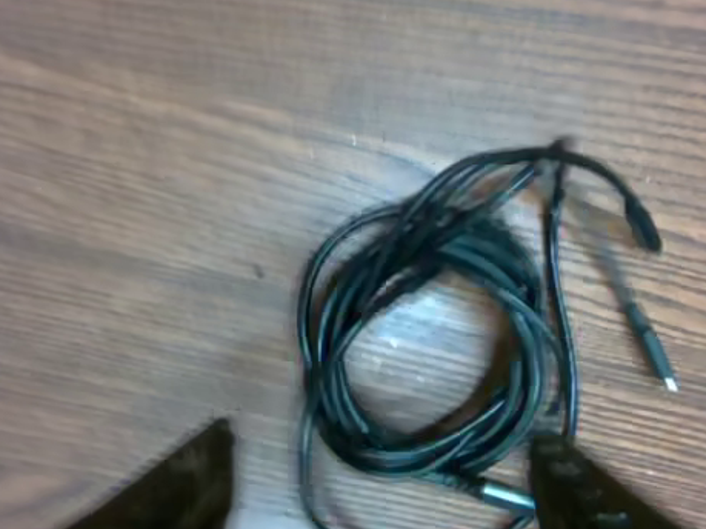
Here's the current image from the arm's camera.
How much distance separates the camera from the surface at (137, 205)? 21.0 cm.
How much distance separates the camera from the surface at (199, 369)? 20.6 cm.
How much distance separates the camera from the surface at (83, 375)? 20.4 cm.
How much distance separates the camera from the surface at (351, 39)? 22.0 cm.
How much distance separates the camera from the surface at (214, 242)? 21.0 cm.
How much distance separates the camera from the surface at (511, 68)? 22.2 cm.
